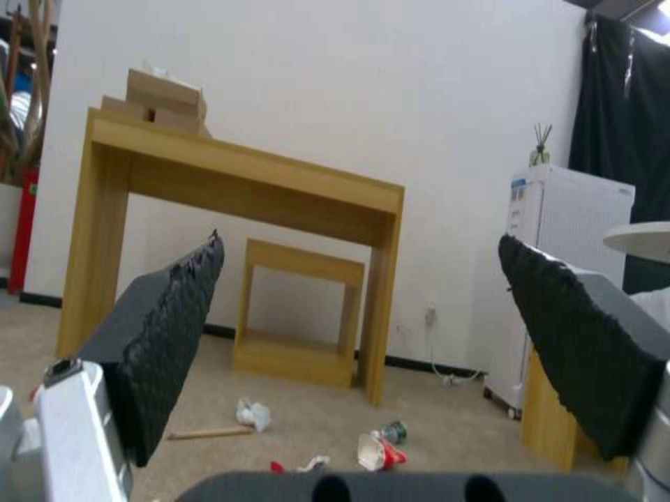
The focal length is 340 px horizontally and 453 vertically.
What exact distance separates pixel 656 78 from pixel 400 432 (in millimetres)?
2889

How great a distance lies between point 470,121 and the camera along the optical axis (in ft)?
7.320

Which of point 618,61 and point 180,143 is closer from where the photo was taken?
point 180,143

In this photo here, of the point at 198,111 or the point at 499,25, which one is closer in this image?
the point at 198,111

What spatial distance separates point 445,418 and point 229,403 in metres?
0.965

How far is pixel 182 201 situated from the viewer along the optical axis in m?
1.682

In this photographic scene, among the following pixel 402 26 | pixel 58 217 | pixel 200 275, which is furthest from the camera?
pixel 402 26

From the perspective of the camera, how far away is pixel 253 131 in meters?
2.009

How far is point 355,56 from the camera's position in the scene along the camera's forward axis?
2100 mm

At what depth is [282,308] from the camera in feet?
6.678

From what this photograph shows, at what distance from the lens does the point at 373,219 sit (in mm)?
1791

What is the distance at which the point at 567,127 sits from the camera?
7.773ft

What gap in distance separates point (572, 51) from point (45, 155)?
3.394 m

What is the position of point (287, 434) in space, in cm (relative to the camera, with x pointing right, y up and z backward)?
(-15.6, -46.7, -114.0)

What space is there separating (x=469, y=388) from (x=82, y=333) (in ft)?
6.665

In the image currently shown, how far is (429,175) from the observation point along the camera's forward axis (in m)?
2.188

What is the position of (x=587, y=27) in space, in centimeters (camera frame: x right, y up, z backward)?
(182.2, 120.8, -238.3)

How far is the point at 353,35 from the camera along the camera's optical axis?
6.876 ft

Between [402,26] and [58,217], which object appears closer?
[58,217]

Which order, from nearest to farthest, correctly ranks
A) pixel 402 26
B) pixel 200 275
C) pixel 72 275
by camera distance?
pixel 200 275 < pixel 72 275 < pixel 402 26

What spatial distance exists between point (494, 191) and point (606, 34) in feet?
4.066

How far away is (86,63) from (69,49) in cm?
9.9

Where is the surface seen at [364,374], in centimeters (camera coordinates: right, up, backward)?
(15.2, -45.8, -166.5)
